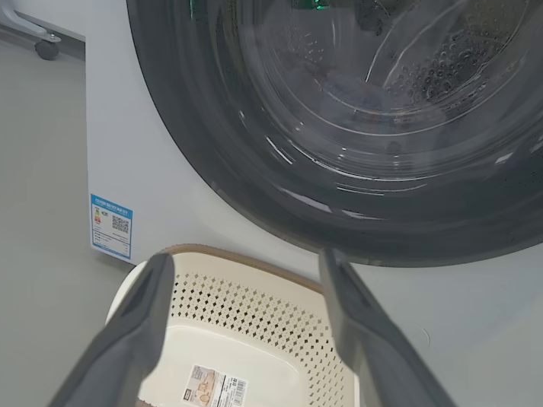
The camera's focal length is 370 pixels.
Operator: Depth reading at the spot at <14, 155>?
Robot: Around 26.7in.
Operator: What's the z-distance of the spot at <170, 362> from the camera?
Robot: Around 19.2in.
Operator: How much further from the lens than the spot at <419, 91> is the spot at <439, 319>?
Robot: Around 5.1in.
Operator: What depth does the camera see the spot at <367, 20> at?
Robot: Around 13.5in.
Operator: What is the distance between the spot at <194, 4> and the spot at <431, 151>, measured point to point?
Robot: Around 10.7in.
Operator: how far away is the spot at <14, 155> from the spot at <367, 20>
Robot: Around 26.4in.
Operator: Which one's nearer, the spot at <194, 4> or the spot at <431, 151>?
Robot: The spot at <194, 4>.
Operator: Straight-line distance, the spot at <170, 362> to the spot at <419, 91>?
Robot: Around 17.0in.
